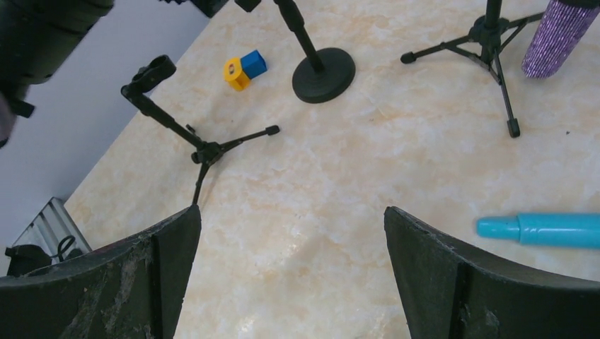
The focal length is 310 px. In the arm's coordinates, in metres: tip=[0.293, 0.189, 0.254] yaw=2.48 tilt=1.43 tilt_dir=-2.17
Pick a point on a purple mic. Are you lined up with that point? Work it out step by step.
Purple mic: pixel (569, 14)
Spot straight below the gripper: (381, 293)
Error right in the picture ≈ 0.213 m
Error up in the picture ≈ 0.191 m
Picture right, in the arm's axes = (cos(yaw), sin(yaw)) = (cos(2.48), sin(2.48)) = (-0.789, 0.614)
Picture up, in the arm's axes = (-sin(yaw), cos(yaw)) = (-0.614, -0.789)
Move = error right × picture right + error up × picture up = 0.213 × (-0.789, 0.614) + 0.191 × (-0.614, -0.789) = (-0.285, -0.020) m
New position = tip + move = (0.293, 0.189) + (-0.285, -0.020) = (0.008, 0.169) m
Distance to move = √((-0.285)² + (-0.020)²) = 0.286 m
Lined up (within 0.02 m)? 0.286 ≥ 0.02, so no
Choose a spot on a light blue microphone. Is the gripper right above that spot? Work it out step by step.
Light blue microphone: pixel (536, 229)
Spot straight below the gripper: (381, 293)
Error right in the picture ≈ 0.155 m
Error up in the picture ≈ 0.040 m
Picture right, in the arm's axes = (cos(yaw), sin(yaw)) = (cos(2.48), sin(2.48)) = (-0.789, 0.614)
Picture up, in the arm's axes = (-sin(yaw), cos(yaw)) = (-0.614, -0.789)
Move = error right × picture right + error up × picture up = 0.155 × (-0.789, 0.614) + 0.040 × (-0.614, -0.789) = (-0.147, 0.064) m
New position = tip + move = (0.293, 0.189) + (-0.147, 0.064) = (0.146, 0.253) m
Distance to move = √((-0.147)² + 0.064²) = 0.160 m
Lined up (within 0.02 m)? 0.160 ≥ 0.02, so no
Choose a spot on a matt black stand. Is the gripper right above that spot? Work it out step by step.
Matt black stand: pixel (490, 26)
Spot straight below the gripper: (381, 293)
Error right in the picture ≈ 0.177 m
Error up in the picture ≈ 0.261 m
Picture right, in the arm's axes = (cos(yaw), sin(yaw)) = (cos(2.48), sin(2.48)) = (-0.789, 0.614)
Picture up, in the arm's axes = (-sin(yaw), cos(yaw)) = (-0.614, -0.789)
Move = error right × picture right + error up × picture up = 0.177 × (-0.789, 0.614) + 0.261 × (-0.614, -0.789) = (-0.300, -0.097) m
New position = tip + move = (0.293, 0.189) + (-0.300, -0.097) = (-0.007, 0.092) m
Distance to move = √((-0.300)² + (-0.097)²) = 0.315 m
Lined up (within 0.02 m)? 0.315 ≥ 0.02, so no
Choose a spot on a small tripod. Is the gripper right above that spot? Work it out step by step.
Small tripod: pixel (153, 73)
Spot straight below the gripper: (381, 293)
Error right in the picture ≈ -0.220 m
Error up in the picture ≈ 0.250 m
Picture right, in the arm's axes = (cos(yaw), sin(yaw)) = (cos(2.48), sin(2.48)) = (-0.789, 0.614)
Picture up, in the arm's axes = (-sin(yaw), cos(yaw)) = (-0.614, -0.789)
Move = error right × picture right + error up × picture up = -0.220 × (-0.789, 0.614) + 0.250 × (-0.614, -0.789) = (0.020, -0.332) m
New position = tip + move = (0.293, 0.189) + (0.020, -0.332) = (0.313, -0.143) m
Distance to move = √(0.020² + (-0.332)²) = 0.333 m
Lined up (within 0.02 m)? 0.333 ≥ 0.02, so no
